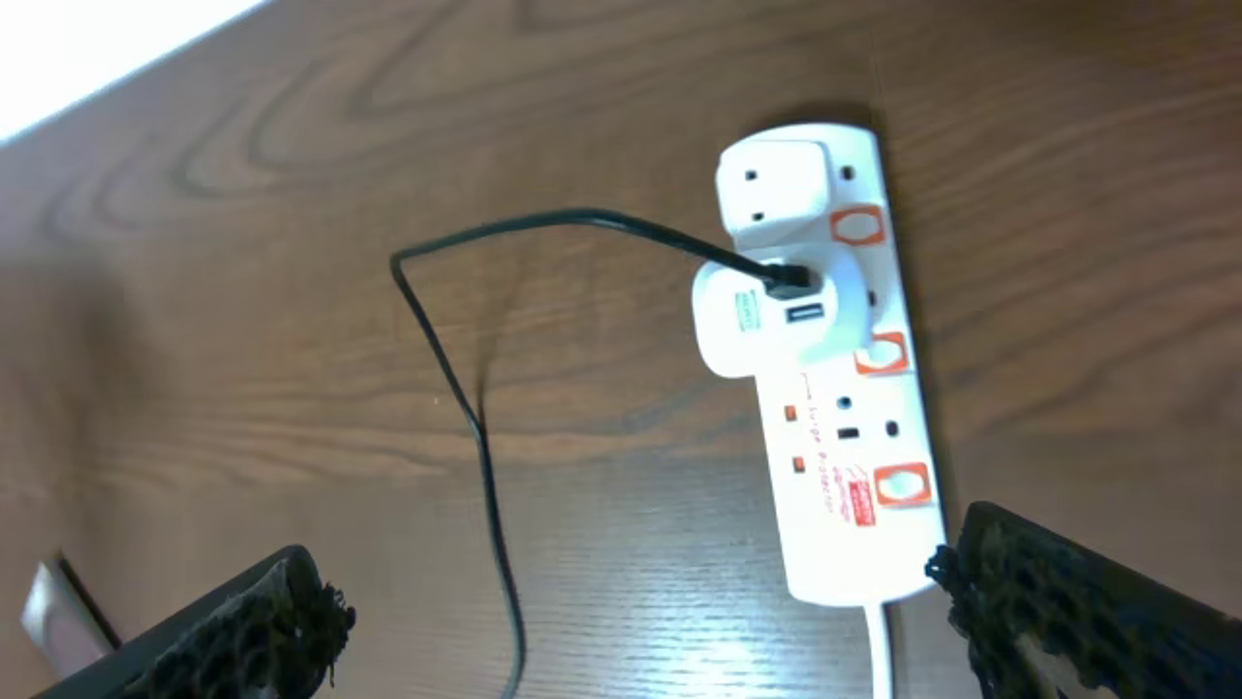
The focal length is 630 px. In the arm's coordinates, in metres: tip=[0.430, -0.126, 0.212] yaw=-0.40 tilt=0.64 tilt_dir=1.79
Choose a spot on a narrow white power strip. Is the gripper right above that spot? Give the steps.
Narrow white power strip: at (821, 346)
Going straight down, the gripper lands at: (796, 460)
Error right in the image ≈ 0.014 m
Error up in the image ≈ 0.047 m
Image right, in the arm's axes = (cos(yaw), sin(yaw)) = (cos(-0.40), sin(-0.40)) = (0.921, -0.389)
Image up, in the arm's axes = (-sin(yaw), cos(yaw)) = (0.389, 0.921)
Move = error right * image right + error up * image up = 0.014 * (0.921, -0.389) + 0.047 * (0.389, 0.921) = (0.031, 0.038) m
Goal = tip + move = (0.430, -0.126) + (0.031, 0.038) = (0.461, -0.088) m
Distance to move = sqrt(0.031^2 + 0.038^2) = 0.049 m
Lined up (within 0.02 m)? 0.049 >= 0.02, so no
